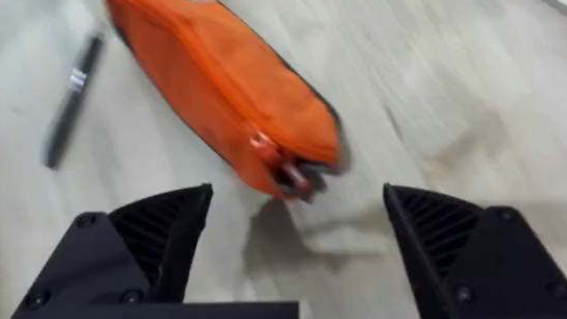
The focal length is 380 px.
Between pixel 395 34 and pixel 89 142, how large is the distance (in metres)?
0.28

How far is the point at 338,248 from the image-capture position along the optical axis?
28.9 centimetres

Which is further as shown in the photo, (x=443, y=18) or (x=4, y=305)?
(x=4, y=305)

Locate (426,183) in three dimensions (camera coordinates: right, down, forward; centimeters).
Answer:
(10.5, 1.8, 27.6)

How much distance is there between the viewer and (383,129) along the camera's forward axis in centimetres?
28.7

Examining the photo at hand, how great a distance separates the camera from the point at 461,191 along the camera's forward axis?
0.27 metres

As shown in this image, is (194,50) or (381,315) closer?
(194,50)

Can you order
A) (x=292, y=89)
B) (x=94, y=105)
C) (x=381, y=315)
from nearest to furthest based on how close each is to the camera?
(x=292, y=89), (x=381, y=315), (x=94, y=105)

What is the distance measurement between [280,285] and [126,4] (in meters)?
0.23

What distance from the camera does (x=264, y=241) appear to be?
0.30 metres

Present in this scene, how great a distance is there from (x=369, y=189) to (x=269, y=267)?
0.10m

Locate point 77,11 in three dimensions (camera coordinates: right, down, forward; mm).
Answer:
(-200, -144, 376)

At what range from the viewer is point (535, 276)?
10.9cm

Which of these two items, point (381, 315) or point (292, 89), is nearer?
point (292, 89)

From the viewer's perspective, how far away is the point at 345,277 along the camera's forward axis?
0.937ft

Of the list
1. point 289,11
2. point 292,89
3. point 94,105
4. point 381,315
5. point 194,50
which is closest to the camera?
point 194,50

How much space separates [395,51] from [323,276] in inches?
7.12

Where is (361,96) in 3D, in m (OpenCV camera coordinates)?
(0.060, -0.049, 0.293)

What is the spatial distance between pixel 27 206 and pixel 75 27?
17.8cm

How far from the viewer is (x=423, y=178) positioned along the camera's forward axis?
276 millimetres

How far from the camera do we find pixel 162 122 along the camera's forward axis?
1.112 ft

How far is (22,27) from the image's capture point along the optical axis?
393 mm
